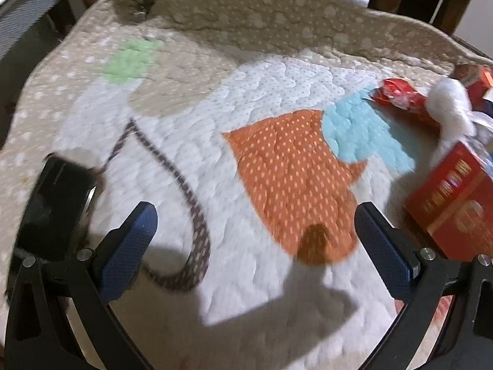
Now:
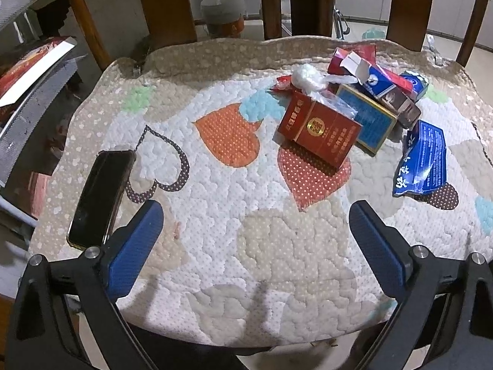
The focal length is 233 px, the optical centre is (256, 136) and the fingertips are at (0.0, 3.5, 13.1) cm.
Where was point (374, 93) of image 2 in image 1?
out of view
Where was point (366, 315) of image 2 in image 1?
out of view
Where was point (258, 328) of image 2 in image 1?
out of view
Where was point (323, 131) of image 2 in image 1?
[475, 226]
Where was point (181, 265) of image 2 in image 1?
out of view
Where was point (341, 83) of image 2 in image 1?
out of view
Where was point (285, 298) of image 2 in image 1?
out of view
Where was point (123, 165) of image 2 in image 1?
[81, 196]
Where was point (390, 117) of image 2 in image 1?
out of view
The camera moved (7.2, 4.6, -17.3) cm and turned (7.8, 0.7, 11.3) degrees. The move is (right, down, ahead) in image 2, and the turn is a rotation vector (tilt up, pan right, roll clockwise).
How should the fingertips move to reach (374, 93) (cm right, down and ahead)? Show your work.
Match in image 1: out of view, so can't triangulate
Estimated depth ≈ 26.4 cm
Right of the camera ≈ 14.9 cm
Down from the camera ≈ -5.4 cm
Offset = (right, down, depth) − fingertips = (14.9, -5.4, 26.4) − (0.0, 3.5, 13.1) = (14.9, -8.9, 13.3) cm
Between the fingers? no
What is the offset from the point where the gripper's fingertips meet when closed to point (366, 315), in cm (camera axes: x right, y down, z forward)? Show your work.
Match in image 1: out of view, so can't triangulate
Estimated depth ≈ 16.2 cm
Right of the camera ≈ 11.1 cm
Down from the camera ≈ 17.9 cm
Offset = (right, down, depth) − fingertips = (11.1, 17.9, 16.2) − (0.0, 3.5, 13.1) = (11.1, 14.4, 3.1) cm
Between the fingers? no
